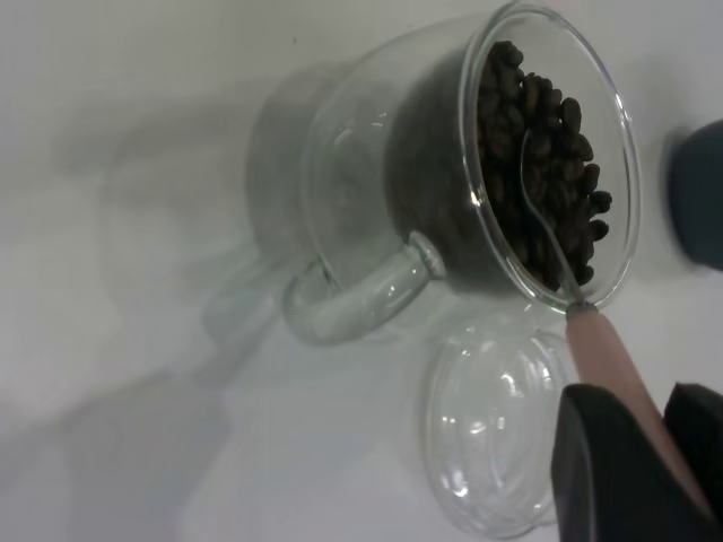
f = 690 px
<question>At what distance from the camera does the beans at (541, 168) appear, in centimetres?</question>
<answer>Around 20.2 cm</answer>
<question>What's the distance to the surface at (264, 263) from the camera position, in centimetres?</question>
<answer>Around 22.3 cm</answer>
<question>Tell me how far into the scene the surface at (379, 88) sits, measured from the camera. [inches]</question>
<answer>Around 10.2 in</answer>
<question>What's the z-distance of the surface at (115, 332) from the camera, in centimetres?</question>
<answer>Around 18.9 cm</answer>
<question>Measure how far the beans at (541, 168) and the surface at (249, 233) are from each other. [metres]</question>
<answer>Around 0.092 m</answer>
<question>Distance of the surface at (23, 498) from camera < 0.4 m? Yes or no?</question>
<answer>Yes</answer>
